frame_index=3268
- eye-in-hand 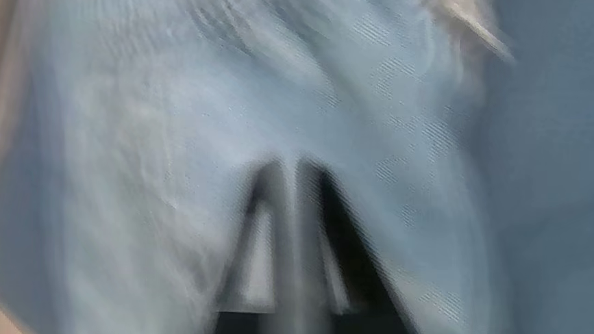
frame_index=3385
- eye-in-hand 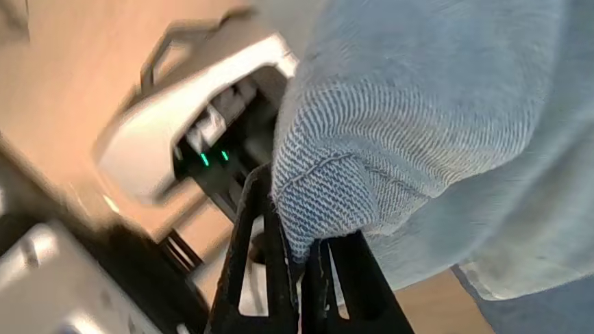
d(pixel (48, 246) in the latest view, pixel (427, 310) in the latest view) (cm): 92.5
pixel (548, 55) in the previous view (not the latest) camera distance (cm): 17.3
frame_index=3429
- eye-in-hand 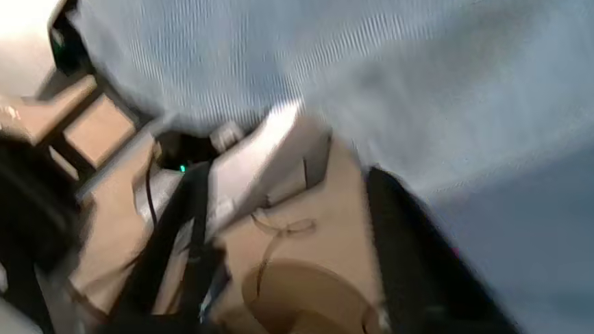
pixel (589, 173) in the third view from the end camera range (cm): 17.4
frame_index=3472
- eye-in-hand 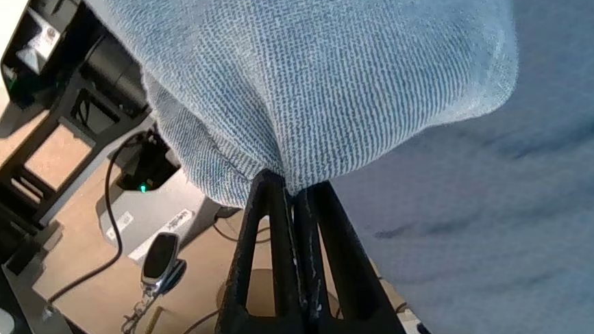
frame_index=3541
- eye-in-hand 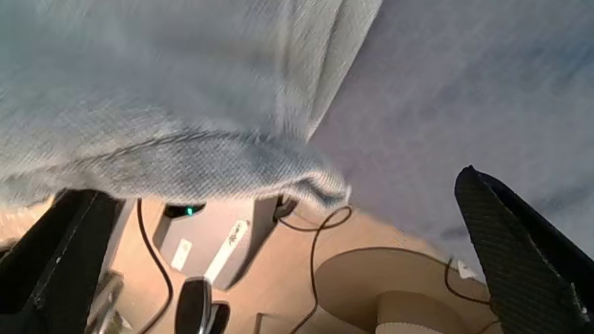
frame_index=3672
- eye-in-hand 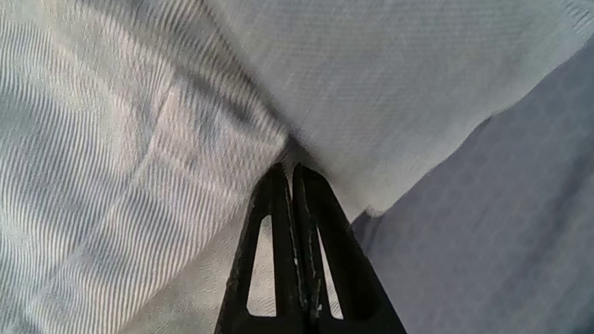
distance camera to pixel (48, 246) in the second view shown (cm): 28.7
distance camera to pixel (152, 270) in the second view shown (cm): 39.4
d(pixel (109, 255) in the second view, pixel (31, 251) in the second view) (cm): 6.2
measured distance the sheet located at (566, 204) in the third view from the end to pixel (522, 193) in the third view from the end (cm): 2.0
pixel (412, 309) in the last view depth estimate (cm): 19.7
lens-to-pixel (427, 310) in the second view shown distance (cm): 103.7
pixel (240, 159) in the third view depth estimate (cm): 65.5
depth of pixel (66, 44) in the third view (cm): 64.1
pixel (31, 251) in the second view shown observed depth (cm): 28.9
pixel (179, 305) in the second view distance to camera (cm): 38.5
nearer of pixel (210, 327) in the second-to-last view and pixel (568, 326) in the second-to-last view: pixel (568, 326) in the second-to-last view
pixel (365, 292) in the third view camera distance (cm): 114.9
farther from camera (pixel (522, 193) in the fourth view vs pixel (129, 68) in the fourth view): pixel (129, 68) in the fourth view
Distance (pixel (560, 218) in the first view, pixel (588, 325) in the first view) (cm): 4.1
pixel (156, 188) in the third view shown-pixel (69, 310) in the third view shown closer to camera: pixel (69, 310) in the third view shown
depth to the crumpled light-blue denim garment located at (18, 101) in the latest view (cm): 12.3
